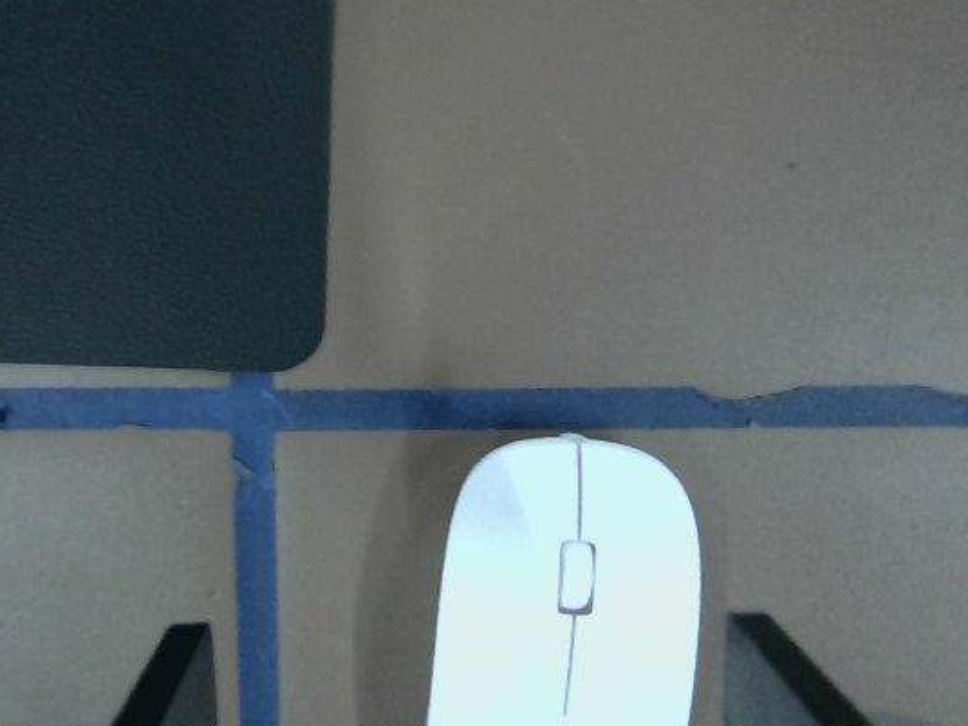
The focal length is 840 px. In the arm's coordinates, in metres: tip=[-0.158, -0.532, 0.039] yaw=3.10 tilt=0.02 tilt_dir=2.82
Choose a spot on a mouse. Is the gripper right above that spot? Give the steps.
Mouse: at (571, 569)
Spot straight below the gripper: (454, 589)
Gap right in the picture ≈ 0.025 m
Gap up in the picture ≈ 0.004 m
Picture right, in the arm's axes = (cos(yaw), sin(yaw)) = (cos(3.10), sin(3.10)) = (-0.999, 0.042)
Picture up, in the arm's axes = (-sin(yaw), cos(yaw)) = (-0.042, -0.999)
Move = gap right × picture right + gap up × picture up = 0.025 × (-0.999, 0.042) + 0.004 × (-0.042, -0.999) = (-0.025, -0.003) m
New position = tip + move = (-0.158, -0.532) + (-0.025, -0.003) = (-0.183, -0.535) m
Length of the move = √((-0.025)² + (-0.003)²) = 0.025 m
Lined up (within 0.02 m)? 0.025 ≥ 0.02, so no
